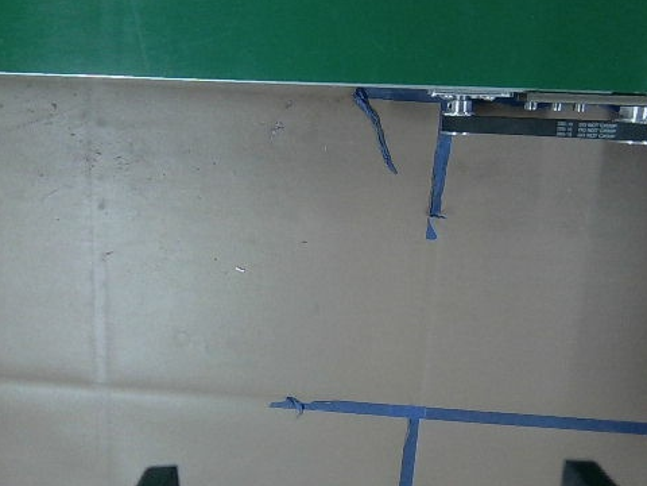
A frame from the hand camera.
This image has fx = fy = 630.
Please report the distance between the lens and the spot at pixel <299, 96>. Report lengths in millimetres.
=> 438
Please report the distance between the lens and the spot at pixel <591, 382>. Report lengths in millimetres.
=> 474
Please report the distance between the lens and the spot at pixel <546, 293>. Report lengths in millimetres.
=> 461
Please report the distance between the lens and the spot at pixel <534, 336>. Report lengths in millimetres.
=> 468
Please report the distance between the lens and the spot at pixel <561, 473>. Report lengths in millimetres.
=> 491
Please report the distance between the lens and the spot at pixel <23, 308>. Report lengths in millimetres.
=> 481
